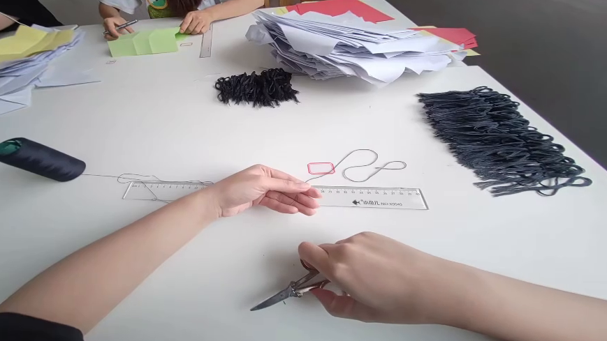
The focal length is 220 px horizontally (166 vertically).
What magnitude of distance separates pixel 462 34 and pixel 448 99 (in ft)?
1.269

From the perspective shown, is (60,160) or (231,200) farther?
(60,160)

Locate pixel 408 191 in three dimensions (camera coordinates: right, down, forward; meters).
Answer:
(0.135, 0.032, 0.341)

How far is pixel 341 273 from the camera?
21.0 cm

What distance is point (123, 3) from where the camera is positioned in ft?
2.032

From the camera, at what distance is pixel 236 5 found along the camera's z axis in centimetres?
64.4

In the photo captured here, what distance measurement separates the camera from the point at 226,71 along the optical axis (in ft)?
1.605

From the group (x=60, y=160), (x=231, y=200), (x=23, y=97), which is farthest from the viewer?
(x=23, y=97)

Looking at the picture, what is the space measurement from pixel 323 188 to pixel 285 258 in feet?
0.410

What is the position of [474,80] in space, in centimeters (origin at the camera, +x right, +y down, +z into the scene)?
(32.7, -23.7, 48.2)

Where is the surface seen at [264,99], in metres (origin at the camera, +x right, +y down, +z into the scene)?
(-0.076, -0.185, 0.406)

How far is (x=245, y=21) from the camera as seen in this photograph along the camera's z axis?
0.643m

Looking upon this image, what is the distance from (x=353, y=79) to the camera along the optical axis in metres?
0.454

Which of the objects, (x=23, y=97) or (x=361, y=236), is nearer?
(x=361, y=236)

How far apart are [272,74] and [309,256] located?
41.2 centimetres

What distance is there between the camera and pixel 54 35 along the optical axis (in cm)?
52.8

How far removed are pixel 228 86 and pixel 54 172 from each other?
0.366m

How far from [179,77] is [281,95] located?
0.303 m

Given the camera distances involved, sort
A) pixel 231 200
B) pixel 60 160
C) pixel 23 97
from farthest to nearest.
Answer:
pixel 23 97
pixel 60 160
pixel 231 200

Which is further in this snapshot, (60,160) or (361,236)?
(60,160)

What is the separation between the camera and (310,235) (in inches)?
11.61

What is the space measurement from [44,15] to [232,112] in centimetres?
131.0

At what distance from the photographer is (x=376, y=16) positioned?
65.1cm
